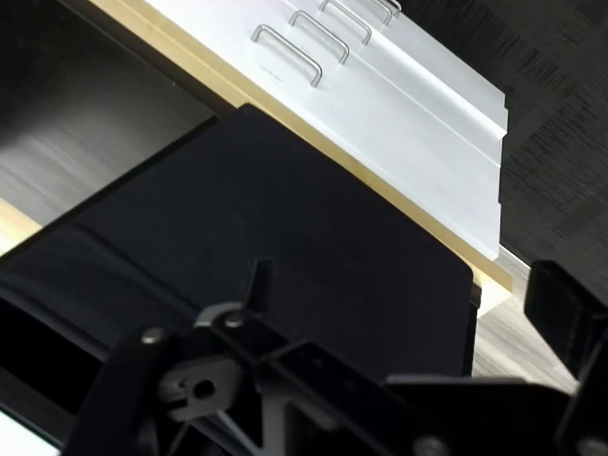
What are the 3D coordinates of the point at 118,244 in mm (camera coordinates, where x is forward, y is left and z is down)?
(317, 125, 11)

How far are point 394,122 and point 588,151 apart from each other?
0.873 m

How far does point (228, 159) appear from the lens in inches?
16.93

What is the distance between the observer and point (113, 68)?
0.571 m

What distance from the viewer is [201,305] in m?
0.315

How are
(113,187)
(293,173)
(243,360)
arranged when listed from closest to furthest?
1. (243,360)
2. (113,187)
3. (293,173)

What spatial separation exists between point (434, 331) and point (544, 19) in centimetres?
108.9

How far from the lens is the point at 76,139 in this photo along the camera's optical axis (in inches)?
25.96

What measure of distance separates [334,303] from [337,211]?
0.112 m

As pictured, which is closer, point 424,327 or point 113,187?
point 113,187

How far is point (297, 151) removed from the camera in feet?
1.609

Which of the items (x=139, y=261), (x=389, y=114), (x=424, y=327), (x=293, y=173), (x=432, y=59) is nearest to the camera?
(x=139, y=261)

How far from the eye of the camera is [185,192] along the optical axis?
14.83 inches

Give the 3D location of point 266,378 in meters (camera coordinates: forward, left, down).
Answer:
(0.093, 0.007, 0.030)

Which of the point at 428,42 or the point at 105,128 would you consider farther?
the point at 428,42

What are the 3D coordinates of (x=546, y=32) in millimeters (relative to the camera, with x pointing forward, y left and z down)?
(1179, -624, -502)

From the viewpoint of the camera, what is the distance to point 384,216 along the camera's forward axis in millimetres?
494

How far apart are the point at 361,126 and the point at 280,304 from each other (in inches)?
14.69

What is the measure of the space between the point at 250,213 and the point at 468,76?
901mm

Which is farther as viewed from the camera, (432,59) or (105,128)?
(432,59)

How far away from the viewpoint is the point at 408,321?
1.358ft

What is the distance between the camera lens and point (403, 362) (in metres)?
0.380

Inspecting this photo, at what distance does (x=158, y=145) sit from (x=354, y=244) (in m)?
0.319
